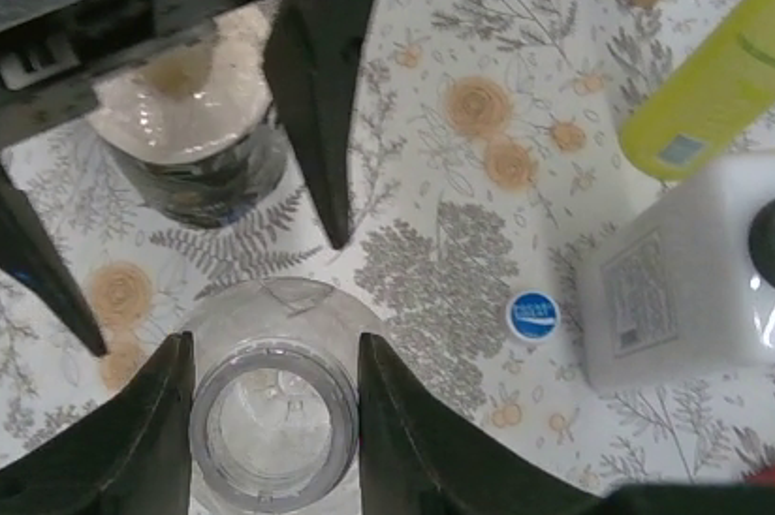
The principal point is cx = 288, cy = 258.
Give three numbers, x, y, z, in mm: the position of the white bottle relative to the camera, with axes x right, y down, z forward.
[154, 2, 244]
